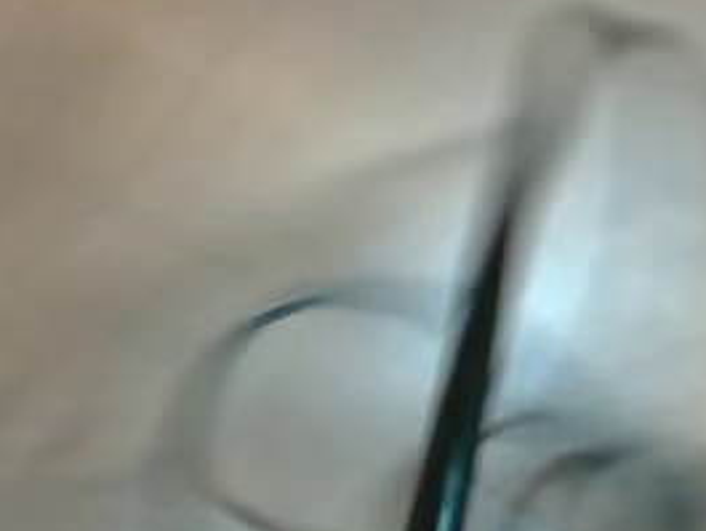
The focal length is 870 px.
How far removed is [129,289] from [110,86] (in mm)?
79

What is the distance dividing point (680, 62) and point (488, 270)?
12.0cm

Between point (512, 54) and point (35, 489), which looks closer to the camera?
point (35, 489)

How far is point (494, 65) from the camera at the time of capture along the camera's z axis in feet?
1.177

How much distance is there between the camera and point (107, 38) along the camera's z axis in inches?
13.95

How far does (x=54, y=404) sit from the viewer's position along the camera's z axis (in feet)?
1.117

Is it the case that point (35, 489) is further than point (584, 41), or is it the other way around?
point (584, 41)

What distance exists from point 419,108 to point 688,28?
4.72 inches

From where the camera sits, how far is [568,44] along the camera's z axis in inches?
14.20

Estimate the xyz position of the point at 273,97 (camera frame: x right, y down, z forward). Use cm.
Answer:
(-3.1, -6.6, 35.4)

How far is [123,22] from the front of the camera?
1.165 feet

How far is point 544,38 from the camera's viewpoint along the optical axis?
0.361m

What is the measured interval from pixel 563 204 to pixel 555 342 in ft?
0.187

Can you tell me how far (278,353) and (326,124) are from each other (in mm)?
93

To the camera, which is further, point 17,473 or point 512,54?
point 512,54

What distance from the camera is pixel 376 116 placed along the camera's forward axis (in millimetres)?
355

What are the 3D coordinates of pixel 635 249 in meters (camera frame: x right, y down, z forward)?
(0.118, -0.007, 0.354)

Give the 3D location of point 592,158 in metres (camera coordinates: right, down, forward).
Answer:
(0.099, -0.044, 0.357)

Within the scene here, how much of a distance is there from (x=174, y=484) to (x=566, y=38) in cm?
24.0

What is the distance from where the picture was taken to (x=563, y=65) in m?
0.360

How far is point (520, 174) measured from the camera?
0.355 meters
